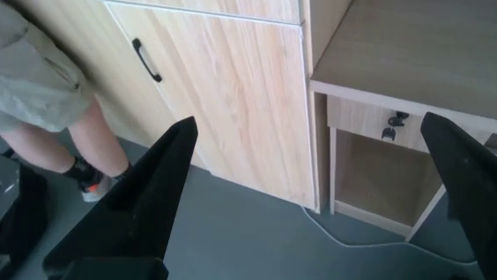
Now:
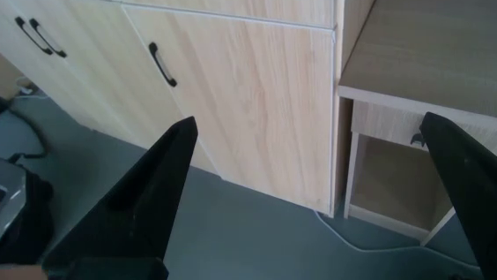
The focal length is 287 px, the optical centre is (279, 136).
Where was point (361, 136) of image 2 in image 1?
[339, 131]
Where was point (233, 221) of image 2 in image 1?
[221, 215]
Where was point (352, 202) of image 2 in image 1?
[337, 198]
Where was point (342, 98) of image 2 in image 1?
[316, 93]
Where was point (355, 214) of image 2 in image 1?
[341, 210]
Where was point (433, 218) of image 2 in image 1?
[415, 214]
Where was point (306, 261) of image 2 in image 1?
[291, 256]
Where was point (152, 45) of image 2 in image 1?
[135, 41]
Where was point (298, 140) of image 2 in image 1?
[278, 135]
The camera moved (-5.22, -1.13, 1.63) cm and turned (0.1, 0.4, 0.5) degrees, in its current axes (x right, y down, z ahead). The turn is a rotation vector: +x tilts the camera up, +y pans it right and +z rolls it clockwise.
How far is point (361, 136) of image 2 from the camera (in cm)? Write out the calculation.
Match in image 1: (339, 131)
Lens distortion: small
With the camera's turn undone = (339, 131) rotated by (-0.1, -0.4, -0.5) degrees = (337, 131)
Shift in x = 337 - 361 = -24 px
Pixels from centre = 337 - 279 = 58 px
Depth = (focal length * move right - pixels from centre * move ahead) / shift = (287 * (-5.22) - 58 * 1.63) / (-24) = (-1498.14 - 94.54) / (-24) = -1592.68 / (-24) = 66.4 cm
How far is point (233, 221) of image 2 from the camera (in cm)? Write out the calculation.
Match in image 1: (221, 215)
Lens distortion: small
With the camera's turn undone = (221, 215) rotated by (-0.1, -0.4, -0.5) degrees = (220, 216)
Shift in x = 220 - 233 = -13 px
Pixels from centre = 220 - 279 = -59 px
Depth = (focal length * move right - pixels from centre * move ahead) / shift = (287 * (-5.22) - (-59) * 1.63) / (-13) = (-1498.14 - (-96.17)) / (-13) = -1401.97 / (-13) = 107.8 cm
